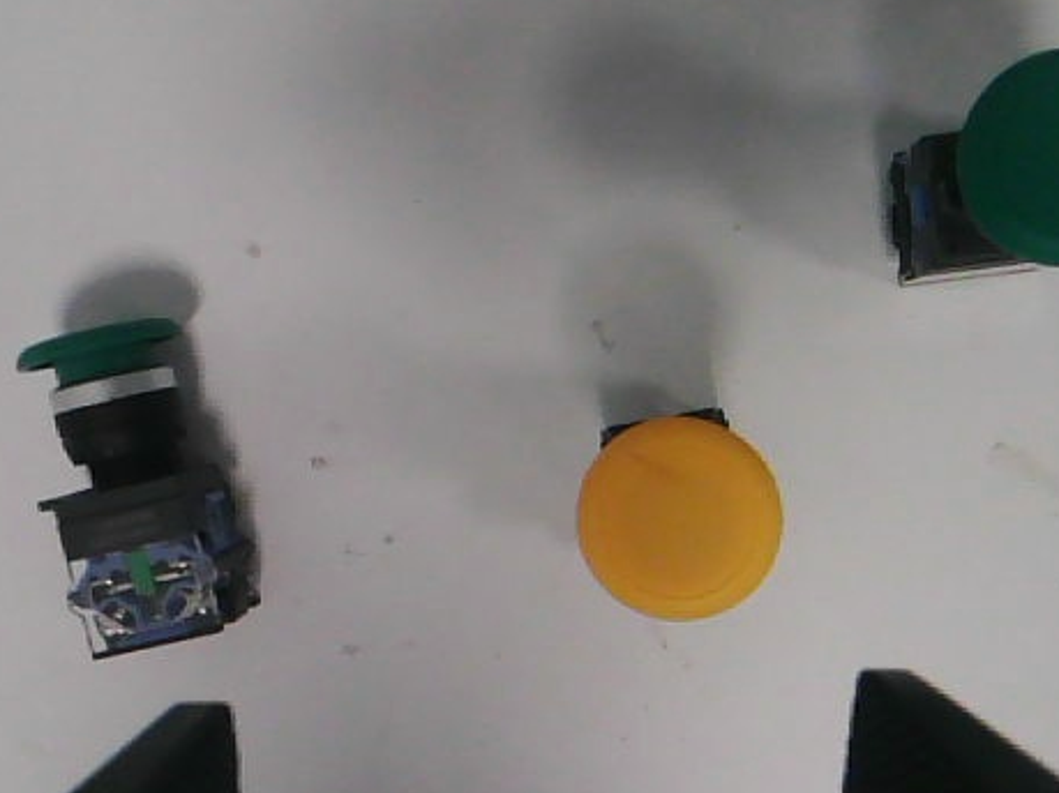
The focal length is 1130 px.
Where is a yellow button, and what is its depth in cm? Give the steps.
Location: (679, 499)
Opposite edges: (580, 518), (780, 518)
Size in the image = 780 - 580 = 200 px
Physical size ≈ 3.7 cm
Depth = focal length * physical size / size in the image = 1130 * 3.7 / 200 = 20.9 cm
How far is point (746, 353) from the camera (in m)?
0.283
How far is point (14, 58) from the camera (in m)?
0.297
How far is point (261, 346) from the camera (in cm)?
29.4
